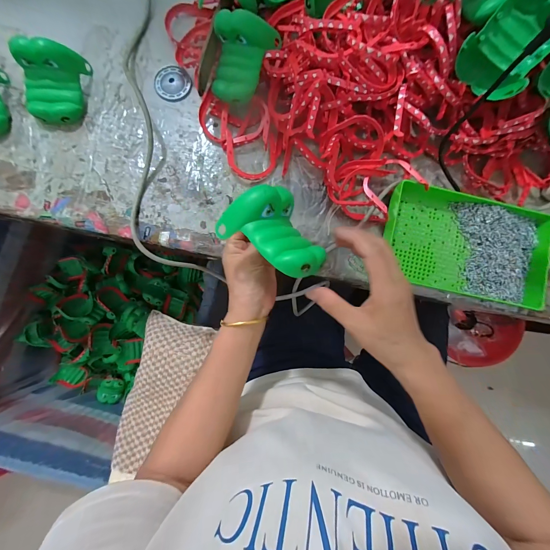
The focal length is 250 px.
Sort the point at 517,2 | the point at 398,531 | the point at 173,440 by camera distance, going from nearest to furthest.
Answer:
1. the point at 398,531
2. the point at 173,440
3. the point at 517,2

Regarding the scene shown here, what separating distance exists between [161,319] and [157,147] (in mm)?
349

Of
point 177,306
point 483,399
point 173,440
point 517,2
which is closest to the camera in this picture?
point 173,440

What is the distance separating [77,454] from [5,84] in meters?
0.780

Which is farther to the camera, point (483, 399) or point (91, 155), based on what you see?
point (483, 399)

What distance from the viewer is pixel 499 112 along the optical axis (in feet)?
1.227

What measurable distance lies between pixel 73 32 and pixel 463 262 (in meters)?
0.699

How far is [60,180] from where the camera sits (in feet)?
1.223

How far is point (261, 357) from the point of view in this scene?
475 millimetres

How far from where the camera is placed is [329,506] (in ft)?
0.583

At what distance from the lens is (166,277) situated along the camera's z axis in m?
0.865

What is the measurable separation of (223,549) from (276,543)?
3.6 centimetres

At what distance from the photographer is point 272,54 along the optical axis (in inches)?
13.49

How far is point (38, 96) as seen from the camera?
359mm

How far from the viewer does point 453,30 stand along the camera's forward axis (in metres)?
0.317

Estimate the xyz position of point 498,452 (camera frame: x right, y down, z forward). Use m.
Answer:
(0.218, 0.173, 0.248)

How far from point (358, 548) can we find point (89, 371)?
3.198ft

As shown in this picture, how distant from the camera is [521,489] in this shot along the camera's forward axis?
23.6cm

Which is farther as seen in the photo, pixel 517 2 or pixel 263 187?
pixel 517 2

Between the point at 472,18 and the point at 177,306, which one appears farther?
the point at 177,306

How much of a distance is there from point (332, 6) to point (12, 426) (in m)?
1.113

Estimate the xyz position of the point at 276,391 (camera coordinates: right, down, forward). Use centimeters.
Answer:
(0.3, 17.2, 37.5)

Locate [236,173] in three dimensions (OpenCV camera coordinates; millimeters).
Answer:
(-59, -156, 389)
